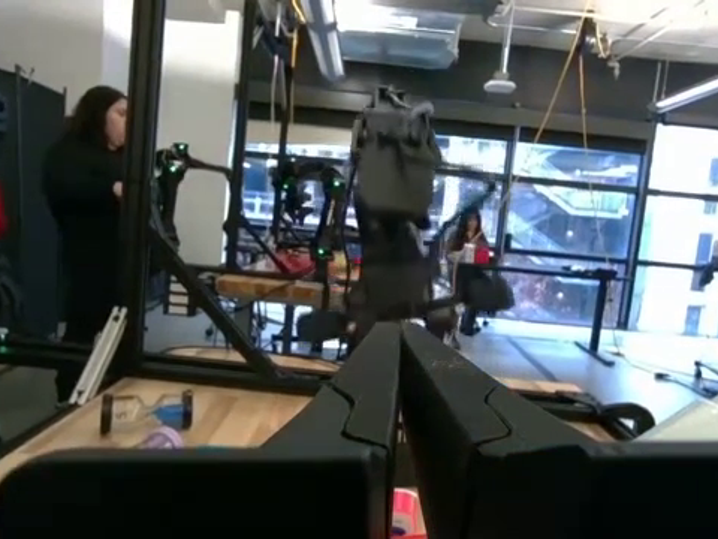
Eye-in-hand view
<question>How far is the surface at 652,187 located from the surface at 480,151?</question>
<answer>1554mm</answer>
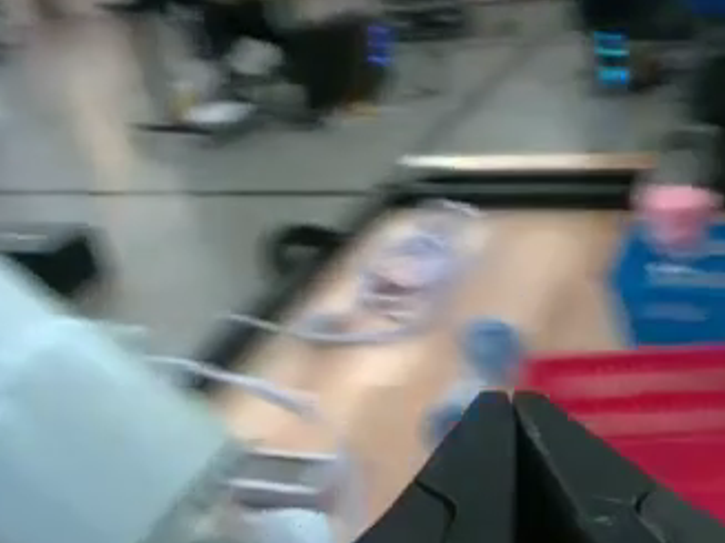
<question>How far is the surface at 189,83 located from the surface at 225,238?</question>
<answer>1945mm</answer>
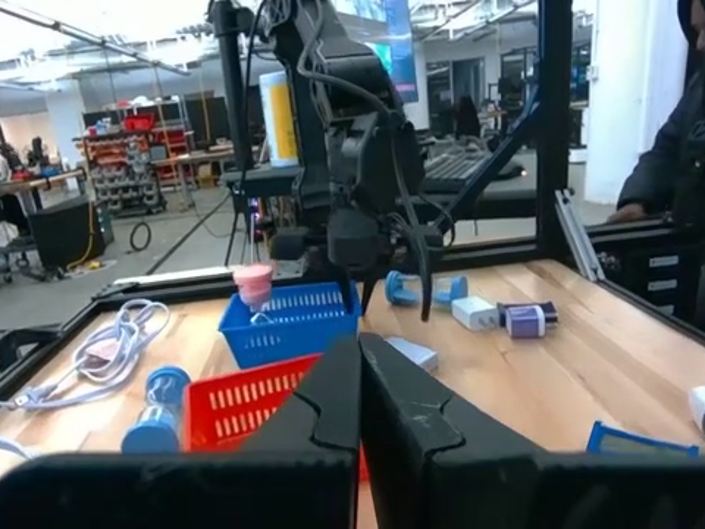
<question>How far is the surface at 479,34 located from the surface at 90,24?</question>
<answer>3560mm</answer>
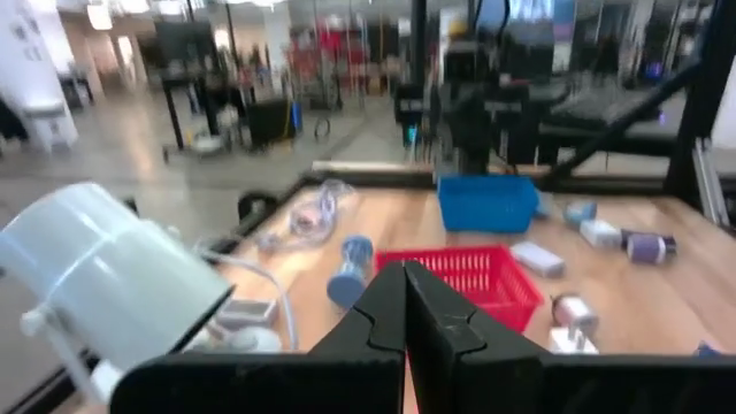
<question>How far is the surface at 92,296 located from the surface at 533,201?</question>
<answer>563mm</answer>
